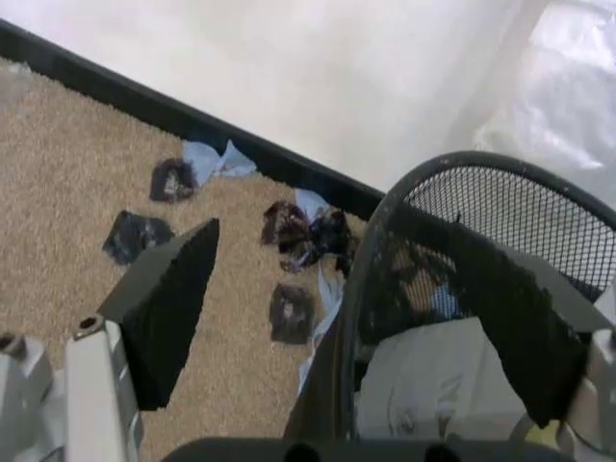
The z-distance from the camera to pixel (115, 184) is 423 millimeters.
Relative to the camera, pixel (30, 100) sits at a depth of 445 millimeters.
Measured in 3D, the distance from pixel (248, 161) to pixel (319, 166) is 105 millimeters.
